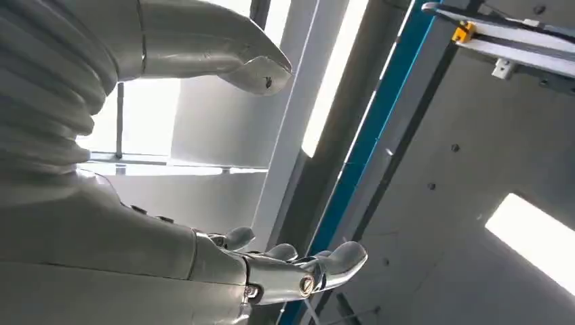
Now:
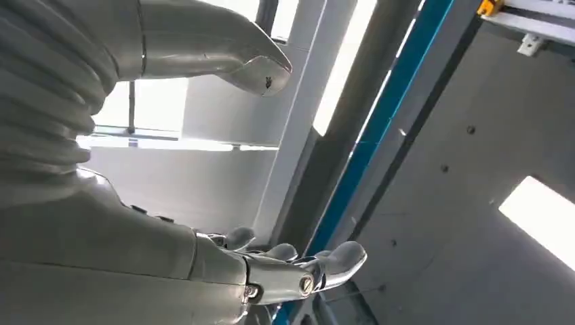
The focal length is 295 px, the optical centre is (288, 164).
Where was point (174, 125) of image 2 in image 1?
[162, 149]
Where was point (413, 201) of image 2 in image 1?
[403, 220]
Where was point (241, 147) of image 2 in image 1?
[230, 170]
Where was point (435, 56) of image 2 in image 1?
[416, 79]
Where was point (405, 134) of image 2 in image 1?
[392, 153]
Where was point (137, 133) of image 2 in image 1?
[125, 158]
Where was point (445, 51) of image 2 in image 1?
[425, 74]
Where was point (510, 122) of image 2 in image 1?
[492, 140]
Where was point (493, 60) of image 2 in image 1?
[471, 82]
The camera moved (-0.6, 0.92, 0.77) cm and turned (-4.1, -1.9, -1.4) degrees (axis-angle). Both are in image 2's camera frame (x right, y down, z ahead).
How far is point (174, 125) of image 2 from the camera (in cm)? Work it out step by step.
In image 1: (162, 149)
Lens distortion: small
Corrected for the turn = (162, 149) rotated by (4.1, 1.9, 1.4) degrees = (173, 125)
Disparity in x = 173 − 174 = -1 px, too small to triangulate
Depth ≈ 287.6 cm
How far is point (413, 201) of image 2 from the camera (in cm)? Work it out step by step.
In image 1: (403, 220)
Lens distortion: small
Corrected for the turn = (403, 220) rotated by (4.1, 1.9, 1.4) degrees = (412, 202)
Disparity in x = 412 − 413 = -1 px, too small to triangulate
Depth ≈ 252.9 cm
